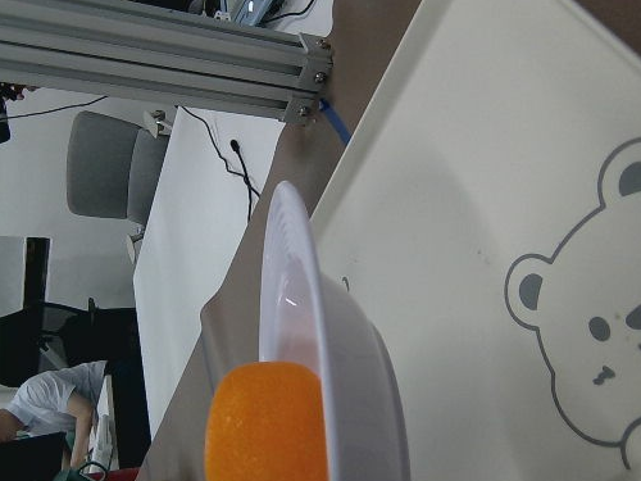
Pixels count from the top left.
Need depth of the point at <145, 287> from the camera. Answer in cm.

154.4cm

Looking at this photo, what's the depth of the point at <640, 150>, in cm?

24.4cm

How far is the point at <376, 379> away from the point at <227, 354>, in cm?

51.6cm

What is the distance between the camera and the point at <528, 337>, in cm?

28.8cm

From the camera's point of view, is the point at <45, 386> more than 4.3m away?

No

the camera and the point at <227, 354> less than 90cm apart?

Yes

